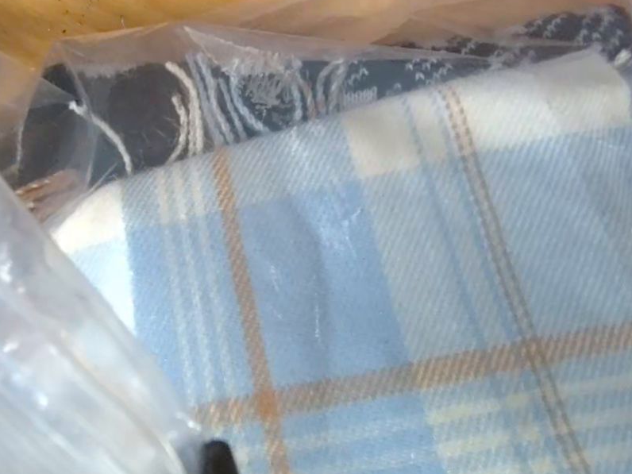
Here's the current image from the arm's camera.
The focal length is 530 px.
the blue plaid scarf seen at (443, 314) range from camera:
21.5 centimetres
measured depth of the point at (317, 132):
22.3 centimetres
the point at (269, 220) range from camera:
21.3 centimetres
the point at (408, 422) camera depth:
20.6 centimetres
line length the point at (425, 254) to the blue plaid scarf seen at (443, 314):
2.1 centimetres
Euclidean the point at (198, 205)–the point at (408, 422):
10.4 centimetres
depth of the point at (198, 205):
21.2 centimetres
